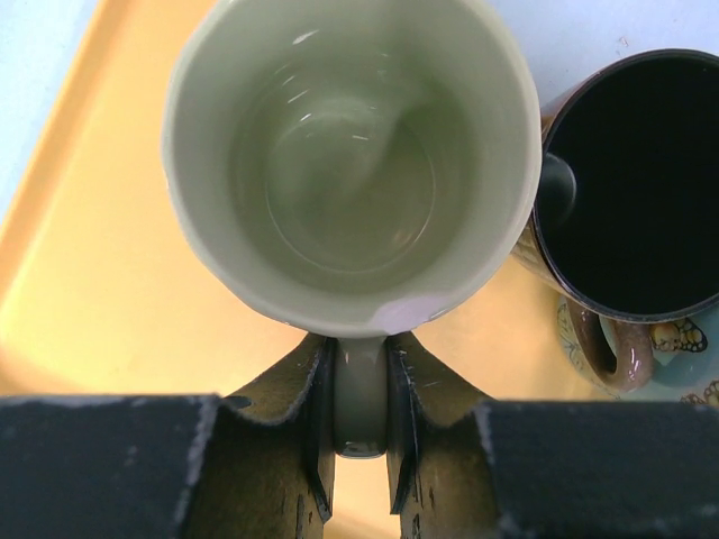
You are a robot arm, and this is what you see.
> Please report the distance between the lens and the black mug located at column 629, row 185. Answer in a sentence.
The scene depth at the black mug located at column 629, row 185 is 15.4 cm.
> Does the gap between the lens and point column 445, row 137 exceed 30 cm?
No
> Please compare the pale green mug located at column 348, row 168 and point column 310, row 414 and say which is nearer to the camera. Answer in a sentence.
Measured from the camera, the closer of the pale green mug located at column 348, row 168 and point column 310, row 414 is point column 310, row 414.
